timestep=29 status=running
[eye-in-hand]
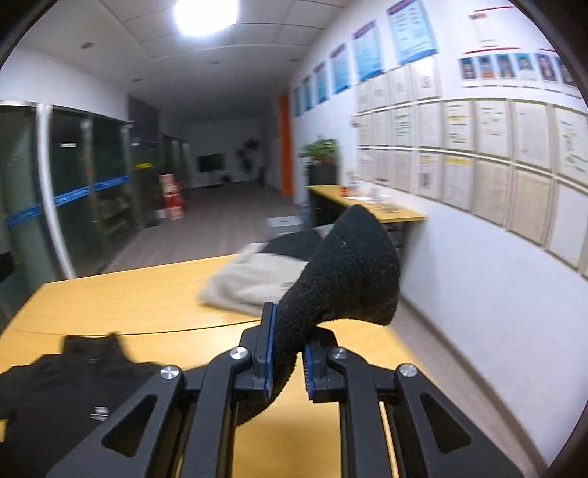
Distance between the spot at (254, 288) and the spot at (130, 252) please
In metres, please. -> 3.4 m
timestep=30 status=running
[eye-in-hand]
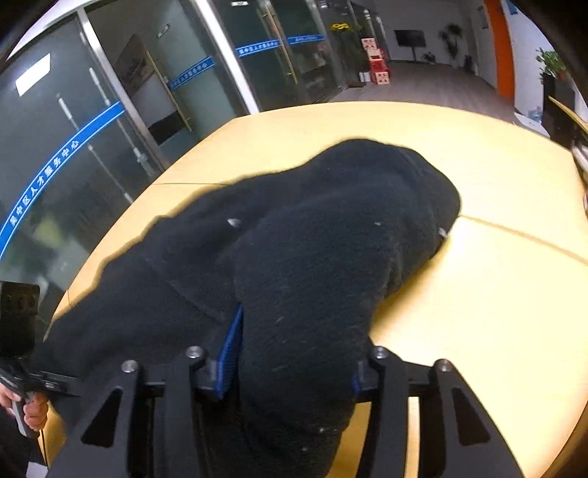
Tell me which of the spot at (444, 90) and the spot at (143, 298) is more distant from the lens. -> the spot at (444, 90)
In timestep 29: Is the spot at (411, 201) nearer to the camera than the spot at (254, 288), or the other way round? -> the spot at (254, 288)
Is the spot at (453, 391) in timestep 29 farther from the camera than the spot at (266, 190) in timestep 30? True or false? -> true
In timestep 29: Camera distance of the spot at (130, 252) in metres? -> 3.0 m
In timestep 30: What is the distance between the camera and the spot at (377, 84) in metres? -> 3.1 m
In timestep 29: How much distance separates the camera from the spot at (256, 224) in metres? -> 3.7 m
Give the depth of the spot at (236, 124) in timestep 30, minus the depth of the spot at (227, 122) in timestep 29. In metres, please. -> -5.4 m
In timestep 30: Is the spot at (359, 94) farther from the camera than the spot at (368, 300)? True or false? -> true
